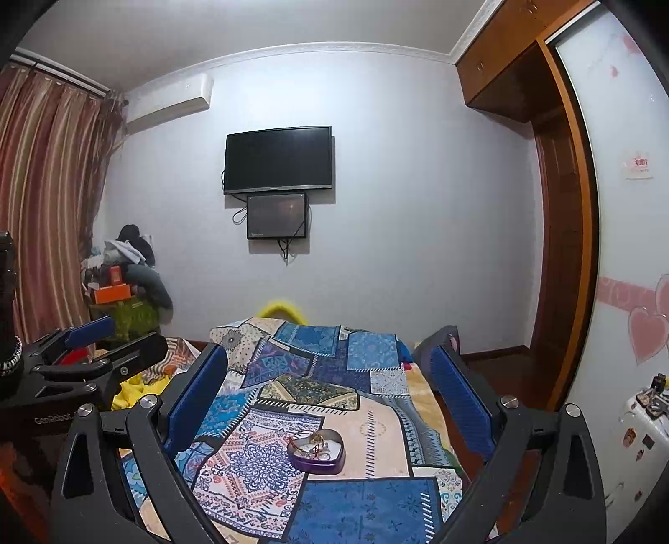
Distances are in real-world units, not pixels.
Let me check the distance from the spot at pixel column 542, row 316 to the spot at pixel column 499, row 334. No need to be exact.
Just about 42 cm.
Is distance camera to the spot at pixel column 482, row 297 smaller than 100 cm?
no
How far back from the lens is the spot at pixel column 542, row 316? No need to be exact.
It's roughly 153 cm from the lens.
